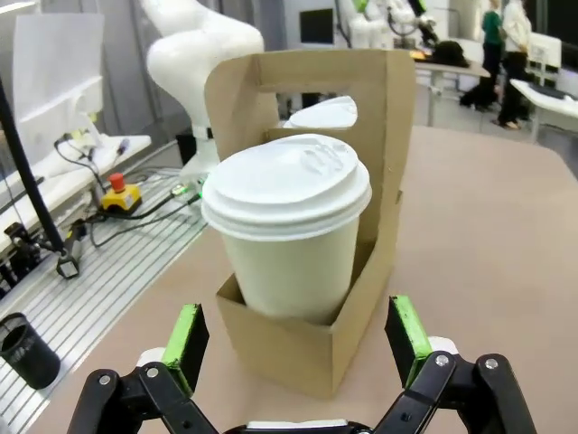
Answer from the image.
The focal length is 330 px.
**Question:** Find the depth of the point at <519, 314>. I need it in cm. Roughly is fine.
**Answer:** 26

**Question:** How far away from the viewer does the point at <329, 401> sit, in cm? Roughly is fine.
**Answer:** 23

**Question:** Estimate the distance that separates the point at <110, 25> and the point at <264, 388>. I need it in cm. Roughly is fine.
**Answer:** 392

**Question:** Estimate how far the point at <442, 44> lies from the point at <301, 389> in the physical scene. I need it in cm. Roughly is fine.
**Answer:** 202

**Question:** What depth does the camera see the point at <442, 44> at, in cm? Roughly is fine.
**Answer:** 160

